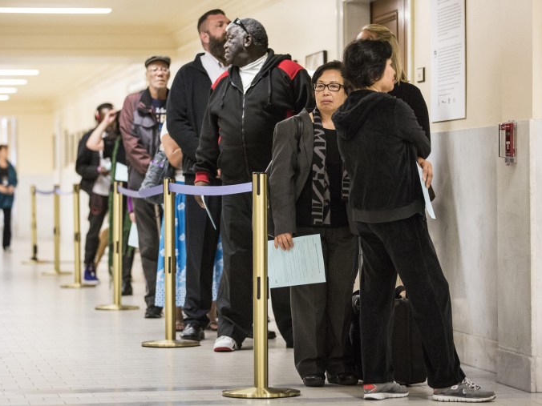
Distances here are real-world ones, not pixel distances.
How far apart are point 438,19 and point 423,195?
3389mm

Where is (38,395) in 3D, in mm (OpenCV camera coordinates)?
(-1096, 909, 9820)

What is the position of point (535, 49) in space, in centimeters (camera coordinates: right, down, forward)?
(127, -74, 997)

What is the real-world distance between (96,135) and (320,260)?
11519 millimetres

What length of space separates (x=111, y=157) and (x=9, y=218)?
747 inches

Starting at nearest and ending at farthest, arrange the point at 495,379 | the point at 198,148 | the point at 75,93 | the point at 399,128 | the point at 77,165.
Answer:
the point at 399,128
the point at 495,379
the point at 198,148
the point at 77,165
the point at 75,93

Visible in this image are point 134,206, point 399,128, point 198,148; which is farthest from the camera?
point 134,206

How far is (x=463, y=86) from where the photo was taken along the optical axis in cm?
1166

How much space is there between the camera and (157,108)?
54.3 ft

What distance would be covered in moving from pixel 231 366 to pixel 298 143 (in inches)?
70.1

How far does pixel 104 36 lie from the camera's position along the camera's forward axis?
2712 cm

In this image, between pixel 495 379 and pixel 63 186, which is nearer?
pixel 495 379

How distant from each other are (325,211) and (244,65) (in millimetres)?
2553

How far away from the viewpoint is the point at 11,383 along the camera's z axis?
34.7ft

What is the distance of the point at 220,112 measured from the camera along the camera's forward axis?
41.3 ft

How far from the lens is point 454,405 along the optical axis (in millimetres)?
9219

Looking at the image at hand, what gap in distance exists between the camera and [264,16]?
20.1 m

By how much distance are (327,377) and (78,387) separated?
1.24 meters

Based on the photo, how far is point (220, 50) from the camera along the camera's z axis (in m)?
14.3

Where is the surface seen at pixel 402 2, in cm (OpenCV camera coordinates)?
(88, -135, 1405)

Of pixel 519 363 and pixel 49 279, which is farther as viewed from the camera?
pixel 49 279

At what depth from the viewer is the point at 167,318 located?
1338cm

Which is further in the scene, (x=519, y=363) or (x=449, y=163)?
(x=449, y=163)
